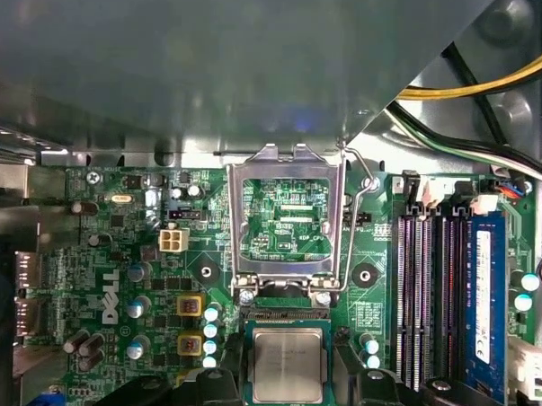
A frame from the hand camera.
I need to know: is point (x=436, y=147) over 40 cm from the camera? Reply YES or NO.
NO
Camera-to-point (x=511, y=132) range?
About 17.9 cm
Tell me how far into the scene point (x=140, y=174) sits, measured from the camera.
About 17.1 cm
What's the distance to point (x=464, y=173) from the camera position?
About 17.3 cm
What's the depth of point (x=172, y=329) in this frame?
About 16.8 cm
